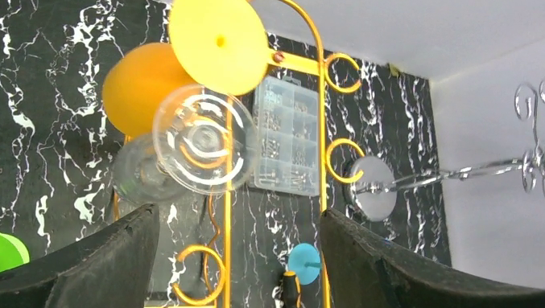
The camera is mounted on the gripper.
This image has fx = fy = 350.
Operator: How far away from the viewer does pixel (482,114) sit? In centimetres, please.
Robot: 90.3
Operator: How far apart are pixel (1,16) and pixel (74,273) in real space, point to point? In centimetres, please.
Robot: 54.0
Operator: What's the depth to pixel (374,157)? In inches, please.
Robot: 30.9
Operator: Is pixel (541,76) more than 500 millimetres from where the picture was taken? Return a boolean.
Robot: true
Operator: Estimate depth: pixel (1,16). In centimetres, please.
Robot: 44.7
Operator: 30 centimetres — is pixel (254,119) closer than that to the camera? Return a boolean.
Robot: false
